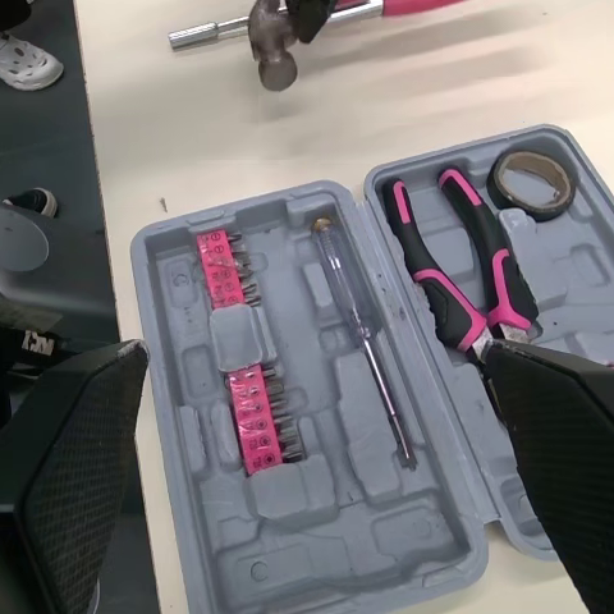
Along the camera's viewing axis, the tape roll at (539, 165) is 273 mm out.
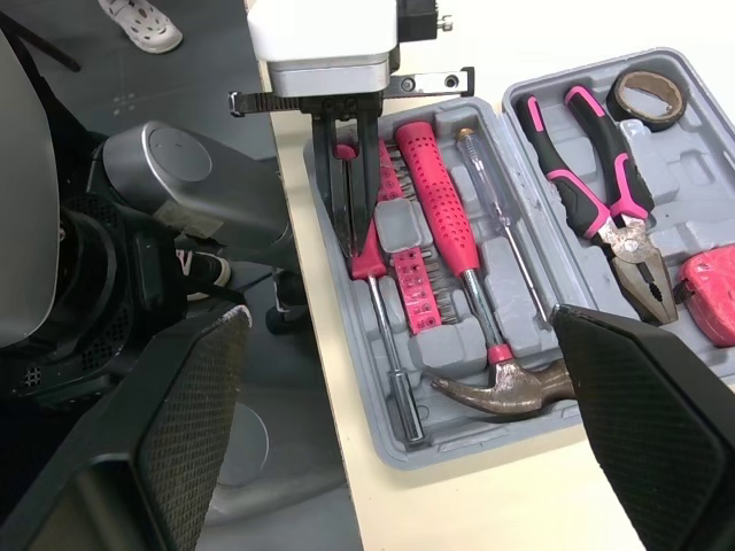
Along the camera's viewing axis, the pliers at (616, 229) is 247 mm out.
